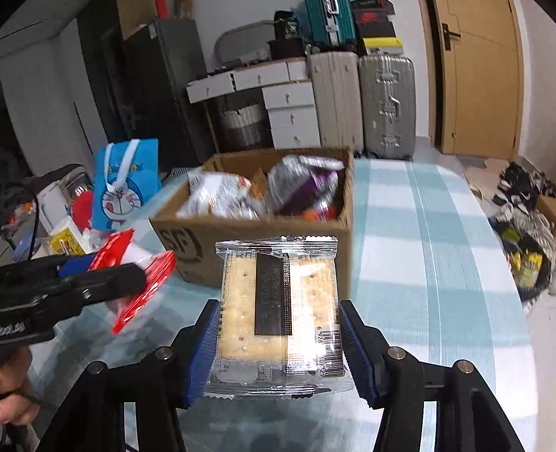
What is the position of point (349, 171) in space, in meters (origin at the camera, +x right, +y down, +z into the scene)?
(0.067, -0.053, 0.225)

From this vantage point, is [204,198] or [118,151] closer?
[204,198]

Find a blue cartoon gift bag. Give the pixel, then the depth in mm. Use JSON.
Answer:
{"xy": [127, 184], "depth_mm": 554}

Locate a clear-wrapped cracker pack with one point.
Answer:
(280,313)

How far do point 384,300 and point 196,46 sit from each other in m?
2.446

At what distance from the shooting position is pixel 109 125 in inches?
84.61

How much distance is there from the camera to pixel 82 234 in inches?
22.88

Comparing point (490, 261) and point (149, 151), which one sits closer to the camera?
point (490, 261)

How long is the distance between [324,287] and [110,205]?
0.661 metres

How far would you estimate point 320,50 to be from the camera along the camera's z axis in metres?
1.272

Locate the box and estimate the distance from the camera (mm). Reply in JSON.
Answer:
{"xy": [184, 241], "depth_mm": 232}

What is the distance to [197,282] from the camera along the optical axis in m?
0.280

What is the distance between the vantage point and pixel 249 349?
0.329 feet

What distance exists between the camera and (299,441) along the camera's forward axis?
0.130 metres

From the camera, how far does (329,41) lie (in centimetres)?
120.2

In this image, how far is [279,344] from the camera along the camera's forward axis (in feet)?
0.331

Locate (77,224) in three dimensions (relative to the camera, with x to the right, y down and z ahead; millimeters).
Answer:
(-676, -23, 630)

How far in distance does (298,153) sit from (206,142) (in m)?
1.991

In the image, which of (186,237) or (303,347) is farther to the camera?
(186,237)

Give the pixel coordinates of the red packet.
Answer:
[151,286]

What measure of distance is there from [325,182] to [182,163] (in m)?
2.153
